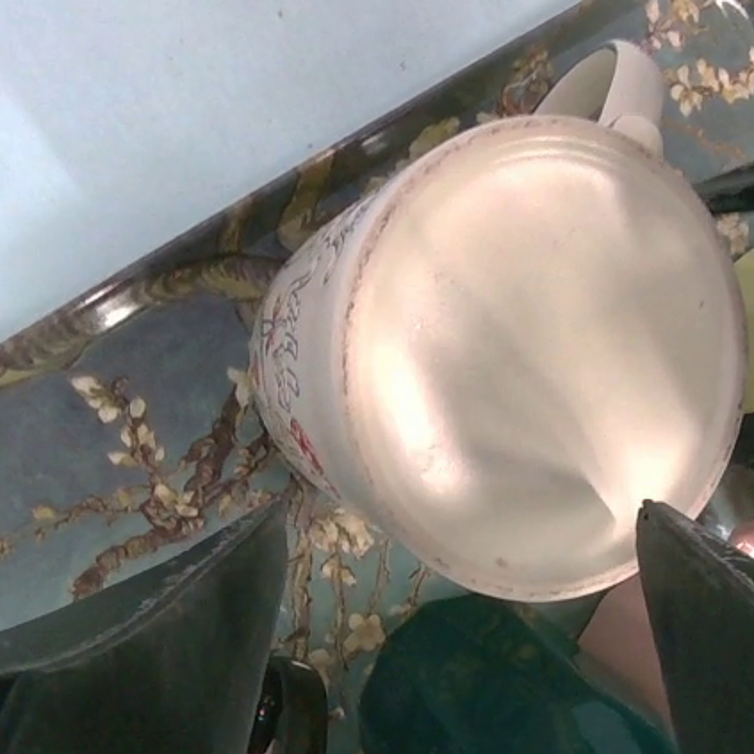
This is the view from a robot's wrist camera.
If the cream printed ceramic mug located at (x=496, y=357) were shoved straight toward the handle located at (x=615, y=90), which way would it slide in the camera's view, left or right?
Right.
Looking at this photo, which side of the cream printed ceramic mug located at (x=496, y=357) holds the handle located at (x=615, y=90), left or right?
Right.
On which side should I place a label so it stays clear of the floral-patterned metal tray located at (x=84, y=450), right or left?
Right.
